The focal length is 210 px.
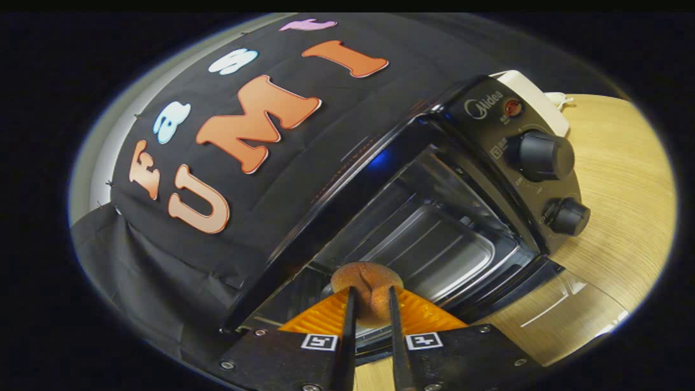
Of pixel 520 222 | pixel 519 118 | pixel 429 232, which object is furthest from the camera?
pixel 429 232

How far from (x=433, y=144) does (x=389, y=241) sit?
0.198m

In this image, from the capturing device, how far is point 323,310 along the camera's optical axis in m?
0.101

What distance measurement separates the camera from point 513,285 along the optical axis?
11.5 centimetres

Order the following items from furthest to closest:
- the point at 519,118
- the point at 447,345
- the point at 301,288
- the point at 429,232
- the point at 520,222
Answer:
1. the point at 301,288
2. the point at 429,232
3. the point at 520,222
4. the point at 519,118
5. the point at 447,345

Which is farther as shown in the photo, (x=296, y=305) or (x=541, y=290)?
(x=296, y=305)

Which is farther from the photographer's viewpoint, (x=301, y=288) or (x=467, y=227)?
(x=301, y=288)

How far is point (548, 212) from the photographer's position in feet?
0.296

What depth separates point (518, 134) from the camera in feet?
0.257

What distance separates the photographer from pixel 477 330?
0.182 feet

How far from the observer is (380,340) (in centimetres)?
13.8

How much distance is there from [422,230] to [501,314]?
5.49 inches

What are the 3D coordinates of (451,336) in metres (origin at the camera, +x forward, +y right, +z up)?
(0.056, 0.040, -0.064)

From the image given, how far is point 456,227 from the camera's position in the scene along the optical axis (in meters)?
0.175

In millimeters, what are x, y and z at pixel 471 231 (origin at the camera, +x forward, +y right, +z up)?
(157, 108, -34)

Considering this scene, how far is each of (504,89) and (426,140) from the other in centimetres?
6.1

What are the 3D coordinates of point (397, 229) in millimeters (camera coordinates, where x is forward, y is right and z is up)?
(269, 66, -51)

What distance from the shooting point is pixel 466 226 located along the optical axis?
0.541 ft

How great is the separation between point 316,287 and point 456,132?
327mm

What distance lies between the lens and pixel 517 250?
0.394ft

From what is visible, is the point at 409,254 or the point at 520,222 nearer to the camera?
the point at 520,222

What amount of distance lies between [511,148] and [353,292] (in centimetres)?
13.8

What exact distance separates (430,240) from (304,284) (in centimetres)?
22.2
